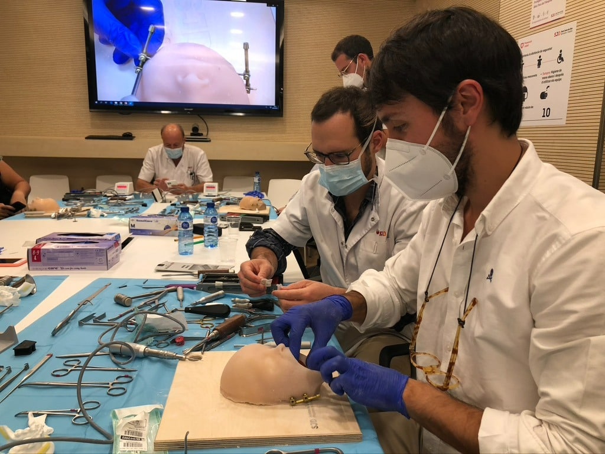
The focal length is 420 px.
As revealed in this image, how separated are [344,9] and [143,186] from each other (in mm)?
3134

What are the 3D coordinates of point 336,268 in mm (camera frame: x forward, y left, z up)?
(1812, -146, -177)

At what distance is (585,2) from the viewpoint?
2254 mm

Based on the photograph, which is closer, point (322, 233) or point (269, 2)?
point (322, 233)

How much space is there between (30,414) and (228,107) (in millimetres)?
4441

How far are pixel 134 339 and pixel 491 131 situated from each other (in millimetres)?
1055

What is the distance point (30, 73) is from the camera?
472 cm

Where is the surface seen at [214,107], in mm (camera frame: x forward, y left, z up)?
(4879, 1017, 1379)

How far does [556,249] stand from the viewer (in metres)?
0.79

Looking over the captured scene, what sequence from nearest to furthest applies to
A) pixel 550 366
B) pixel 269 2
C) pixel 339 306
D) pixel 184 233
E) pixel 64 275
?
pixel 550 366 < pixel 339 306 < pixel 64 275 < pixel 184 233 < pixel 269 2

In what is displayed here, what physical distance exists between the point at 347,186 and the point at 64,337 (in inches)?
42.6

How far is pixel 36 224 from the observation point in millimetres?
2572

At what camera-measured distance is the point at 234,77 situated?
4.88m

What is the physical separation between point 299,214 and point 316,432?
116 centimetres

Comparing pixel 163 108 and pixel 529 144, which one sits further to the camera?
pixel 163 108

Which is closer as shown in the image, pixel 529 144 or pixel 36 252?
pixel 529 144

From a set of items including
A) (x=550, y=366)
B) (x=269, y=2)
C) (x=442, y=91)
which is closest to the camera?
(x=550, y=366)

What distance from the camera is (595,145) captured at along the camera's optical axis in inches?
88.2

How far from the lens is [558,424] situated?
726 millimetres

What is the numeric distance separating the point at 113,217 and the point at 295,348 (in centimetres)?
224

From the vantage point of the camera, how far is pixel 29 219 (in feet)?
8.95

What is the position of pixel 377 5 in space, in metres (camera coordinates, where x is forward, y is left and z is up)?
(5.11, -0.91, 2.68)

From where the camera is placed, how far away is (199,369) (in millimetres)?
1021
